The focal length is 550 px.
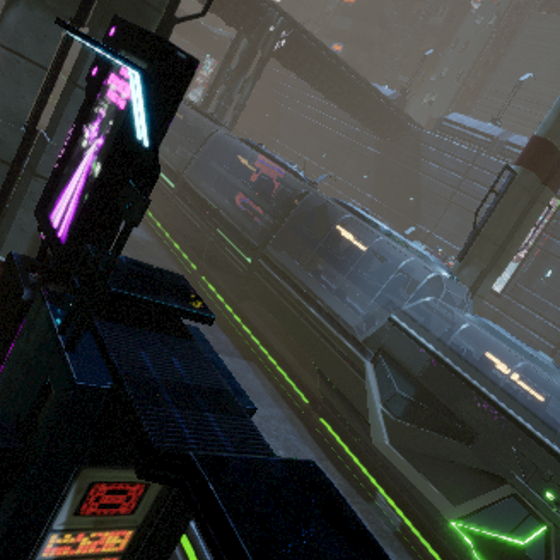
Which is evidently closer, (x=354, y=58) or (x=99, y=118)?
(x=99, y=118)

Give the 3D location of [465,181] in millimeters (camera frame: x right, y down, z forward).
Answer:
(12415, -6410, 35389)

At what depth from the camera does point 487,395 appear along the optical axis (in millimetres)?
11703

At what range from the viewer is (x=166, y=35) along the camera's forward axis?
10.9 metres

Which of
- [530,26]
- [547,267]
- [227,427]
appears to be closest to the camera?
[227,427]

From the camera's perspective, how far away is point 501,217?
17614mm

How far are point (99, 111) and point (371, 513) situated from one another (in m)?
11.0

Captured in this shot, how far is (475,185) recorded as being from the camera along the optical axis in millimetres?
34678

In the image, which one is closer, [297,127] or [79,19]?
[79,19]

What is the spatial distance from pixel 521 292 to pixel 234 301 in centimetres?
1768

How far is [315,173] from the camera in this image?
1884 inches

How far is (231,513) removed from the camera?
309cm

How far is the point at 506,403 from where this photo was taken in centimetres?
1142

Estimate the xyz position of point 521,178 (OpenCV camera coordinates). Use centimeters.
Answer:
(801, -331, 1736)

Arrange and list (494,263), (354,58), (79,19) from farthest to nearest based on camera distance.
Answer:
(354,58) → (494,263) → (79,19)

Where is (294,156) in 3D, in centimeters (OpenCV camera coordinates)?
(167, -1109, 5086)

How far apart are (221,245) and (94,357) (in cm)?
1757

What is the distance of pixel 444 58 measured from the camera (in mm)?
57470

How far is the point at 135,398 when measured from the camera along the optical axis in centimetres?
427

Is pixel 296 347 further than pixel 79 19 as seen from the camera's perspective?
Yes

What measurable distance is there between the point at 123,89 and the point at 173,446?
218 inches

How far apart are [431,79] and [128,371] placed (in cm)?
6036

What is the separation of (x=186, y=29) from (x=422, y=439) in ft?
188
